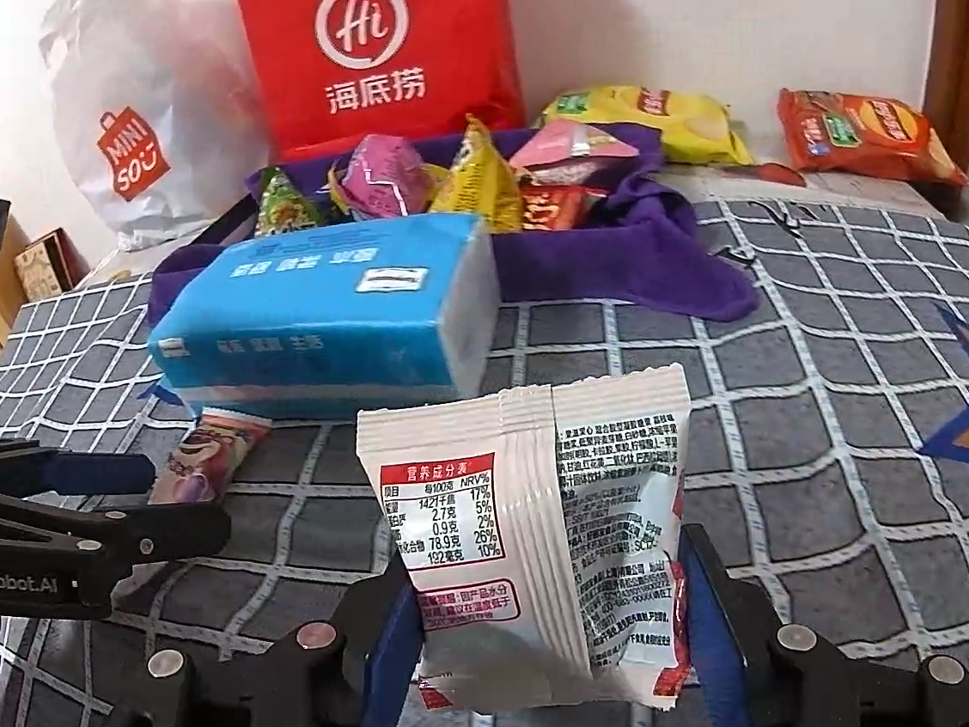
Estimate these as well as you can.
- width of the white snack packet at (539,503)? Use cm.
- Something like 5.2 cm.
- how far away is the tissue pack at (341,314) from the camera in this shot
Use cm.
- Looks like 18.2 cm.
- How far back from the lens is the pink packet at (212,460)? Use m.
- Its depth is about 0.186 m.
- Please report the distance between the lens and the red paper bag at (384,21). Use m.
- About 0.336 m.
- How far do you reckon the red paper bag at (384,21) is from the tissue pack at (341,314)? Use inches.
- Looks like 12.7 in.
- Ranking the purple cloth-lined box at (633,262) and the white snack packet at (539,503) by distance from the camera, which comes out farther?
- The purple cloth-lined box is the farther one.
